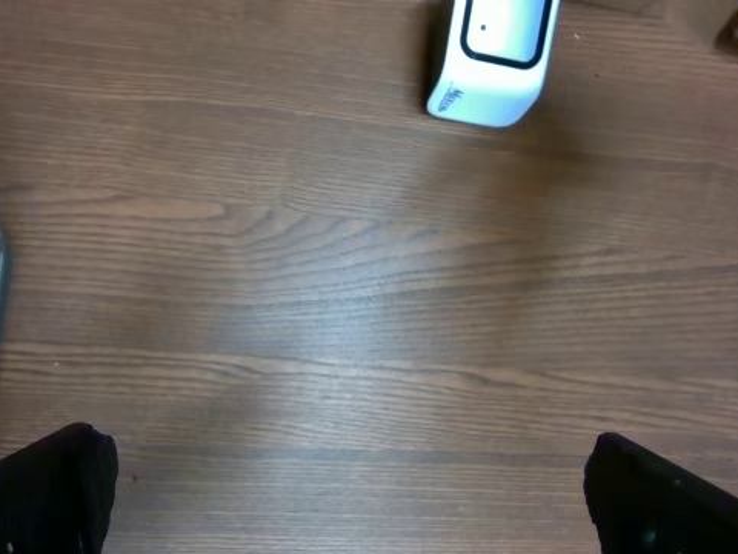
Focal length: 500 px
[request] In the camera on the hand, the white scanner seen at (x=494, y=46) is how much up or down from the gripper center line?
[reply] up: 0.064 m
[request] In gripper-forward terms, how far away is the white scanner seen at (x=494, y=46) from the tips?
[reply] 0.379 m
